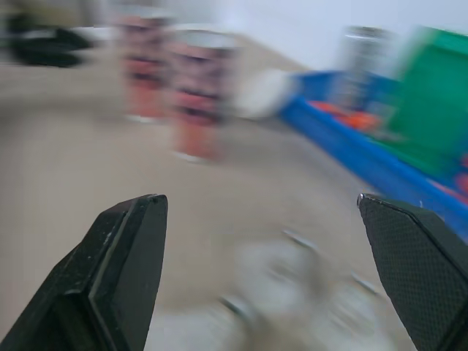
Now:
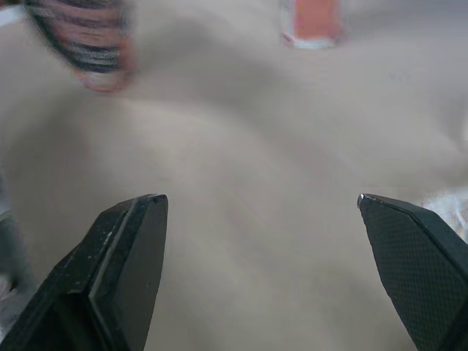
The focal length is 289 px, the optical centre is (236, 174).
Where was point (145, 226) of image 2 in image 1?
on the gripper
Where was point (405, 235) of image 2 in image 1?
on the gripper
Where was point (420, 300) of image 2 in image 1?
on the gripper
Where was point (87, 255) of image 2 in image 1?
on the gripper
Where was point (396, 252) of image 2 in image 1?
on the gripper
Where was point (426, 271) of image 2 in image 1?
on the gripper
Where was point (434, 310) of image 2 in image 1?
on the gripper
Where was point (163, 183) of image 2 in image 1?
[17, 249]
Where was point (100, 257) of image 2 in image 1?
on the gripper
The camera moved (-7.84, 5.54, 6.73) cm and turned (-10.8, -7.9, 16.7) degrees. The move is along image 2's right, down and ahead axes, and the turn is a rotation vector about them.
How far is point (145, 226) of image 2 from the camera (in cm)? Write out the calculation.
In image 1: it moves with the camera, so can't triangulate
Depth by eye ≈ 7.2 cm
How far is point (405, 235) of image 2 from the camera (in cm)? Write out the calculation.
In image 1: it moves with the camera, so can't triangulate
Depth by eye ≈ 7.4 cm
